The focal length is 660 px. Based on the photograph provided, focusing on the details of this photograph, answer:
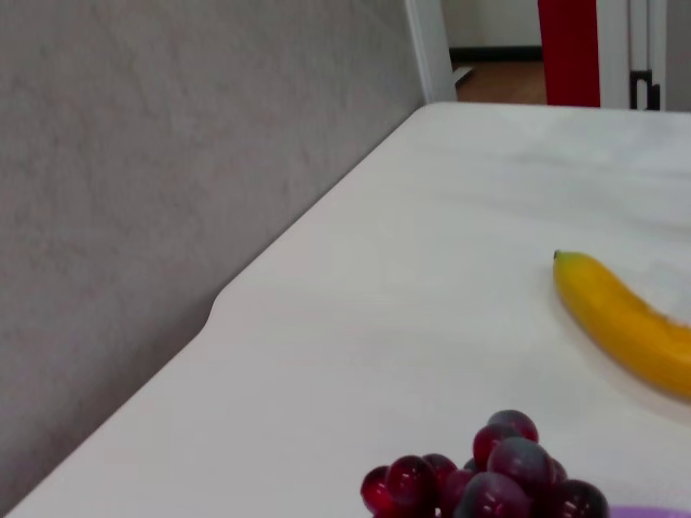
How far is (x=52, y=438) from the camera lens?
1.683 feet

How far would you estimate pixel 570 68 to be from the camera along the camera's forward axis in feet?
4.999

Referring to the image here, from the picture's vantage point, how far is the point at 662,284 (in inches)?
18.07

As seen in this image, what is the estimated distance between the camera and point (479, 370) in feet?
1.452

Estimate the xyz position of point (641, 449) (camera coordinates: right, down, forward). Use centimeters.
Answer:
(16.8, 10.4, 36.7)

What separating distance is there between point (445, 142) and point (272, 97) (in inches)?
7.74

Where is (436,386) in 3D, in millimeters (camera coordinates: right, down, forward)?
(66, 84, 442)

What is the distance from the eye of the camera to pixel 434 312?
500 mm

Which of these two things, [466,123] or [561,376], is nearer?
[561,376]

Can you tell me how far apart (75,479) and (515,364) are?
312 millimetres

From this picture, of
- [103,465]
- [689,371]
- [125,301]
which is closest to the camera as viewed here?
[689,371]

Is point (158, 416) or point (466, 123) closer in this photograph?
point (158, 416)

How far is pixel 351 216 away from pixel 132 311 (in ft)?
0.728

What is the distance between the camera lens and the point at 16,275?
1.529 ft

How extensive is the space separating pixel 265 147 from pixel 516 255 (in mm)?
255

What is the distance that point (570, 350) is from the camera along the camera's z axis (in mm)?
435

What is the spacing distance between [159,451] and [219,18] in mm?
351

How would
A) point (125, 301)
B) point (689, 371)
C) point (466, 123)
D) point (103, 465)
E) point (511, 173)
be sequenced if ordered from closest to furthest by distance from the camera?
point (689, 371)
point (103, 465)
point (125, 301)
point (511, 173)
point (466, 123)

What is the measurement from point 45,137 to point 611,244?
1.378 feet

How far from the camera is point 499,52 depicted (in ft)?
7.868

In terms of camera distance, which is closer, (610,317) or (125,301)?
(610,317)

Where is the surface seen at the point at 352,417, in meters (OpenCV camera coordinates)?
(0.009, 0.104, 0.441)

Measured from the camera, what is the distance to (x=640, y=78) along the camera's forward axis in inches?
56.12
